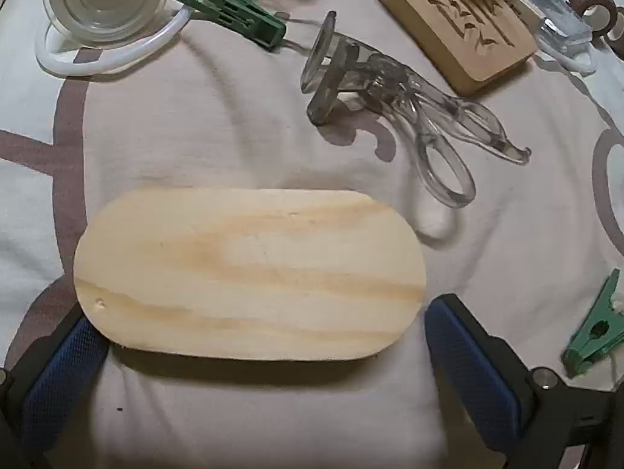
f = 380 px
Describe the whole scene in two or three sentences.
A pale wooden piece with rounded ends sits between two dark gripper fingers with blue pads, over a light cloth with brownish patterns. Around it are a clear, smoky plastic tool with looped handles, green clips and a carved wooden block. Part of a round clear item and a white cord or tube show at the top left.

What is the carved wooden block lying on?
A light patterned cloth

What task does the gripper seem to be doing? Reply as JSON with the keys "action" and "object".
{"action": "grasping", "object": "pale wooden piece with rounded ends"}

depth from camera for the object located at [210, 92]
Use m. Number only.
0.131

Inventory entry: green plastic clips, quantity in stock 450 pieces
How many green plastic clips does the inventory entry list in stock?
450 pieces

